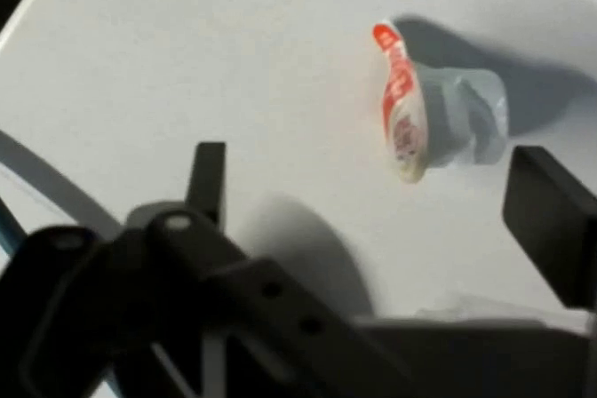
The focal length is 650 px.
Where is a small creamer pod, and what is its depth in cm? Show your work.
Location: (454, 118)
Edge pixels: (382, 103), (506, 89)
Apparent span = √((506 − 382)² + (103 − 89)²) = 125 px
Real span ≈ 3.4 cm
Depth = focal length × real span ÷ apparent span = 650 × 3.4 ÷ 125 = 17.7 cm
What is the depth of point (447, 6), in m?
0.19
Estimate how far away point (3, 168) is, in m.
0.22
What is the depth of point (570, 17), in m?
0.19
